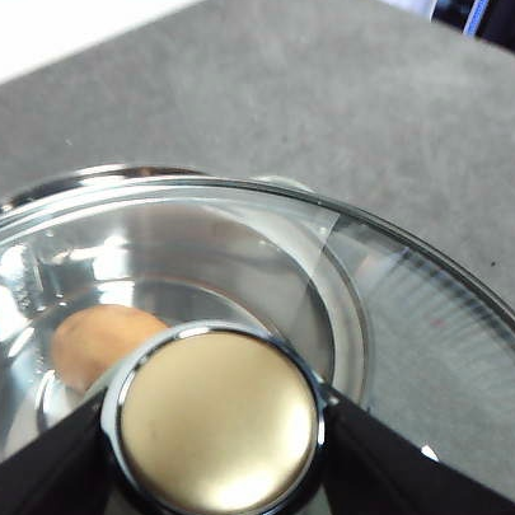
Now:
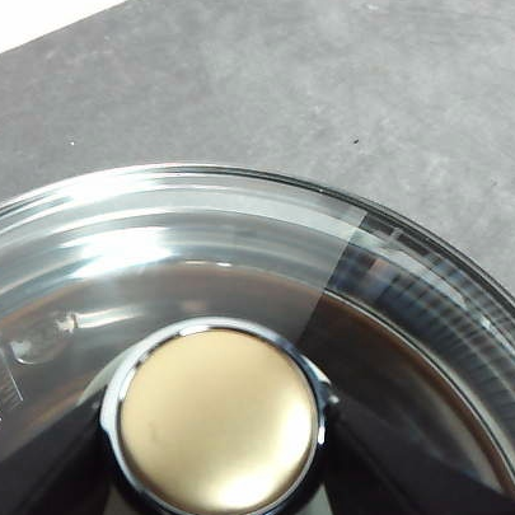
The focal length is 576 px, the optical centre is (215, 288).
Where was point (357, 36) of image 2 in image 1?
[291, 62]
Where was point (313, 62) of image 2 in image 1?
[255, 82]
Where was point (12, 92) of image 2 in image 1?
[21, 106]
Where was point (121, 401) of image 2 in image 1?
moved
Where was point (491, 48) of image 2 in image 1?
[395, 70]
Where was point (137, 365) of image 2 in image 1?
moved
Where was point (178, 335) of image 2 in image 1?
moved
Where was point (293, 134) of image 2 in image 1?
[236, 134]
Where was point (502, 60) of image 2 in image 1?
[403, 79]
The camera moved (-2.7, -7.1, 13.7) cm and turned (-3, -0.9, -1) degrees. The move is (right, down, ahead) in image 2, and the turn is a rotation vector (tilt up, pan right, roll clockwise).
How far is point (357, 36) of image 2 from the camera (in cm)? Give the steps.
Same point in image 1: (291, 62)
Lens distortion: small
With the camera's turn undone = (291, 62) rotated by (3, 0.9, 1) degrees = (306, 27)
Shift in x = 306 - 357 = -51 px
Pixels from centre = 306 - 215 = 91 px
Depth = (focal length * move right - pixels from centre * move ahead) / shift = (576 * (-2.7) - 91 * 13.7) / (-51) = (-1555.2 - 1246.7) / (-51) = -2801.9 / (-51) = 54.9 cm
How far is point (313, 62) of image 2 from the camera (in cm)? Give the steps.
Same point in image 1: (255, 82)
Lens distortion: small
With the camera's turn undone = (255, 82) rotated by (3, 0.9, 1) degrees = (269, 48)
Shift in x = 269 - 313 = -44 px
Pixels from centre = 269 - 215 = 54 px
Depth = (focal length * move right - pixels from centre * move ahead) / shift = (576 * (-2.7) - 54 * 13.7) / (-44) = (-1555.2 - 739.8) / (-44) = -2295 / (-44) = 52.2 cm
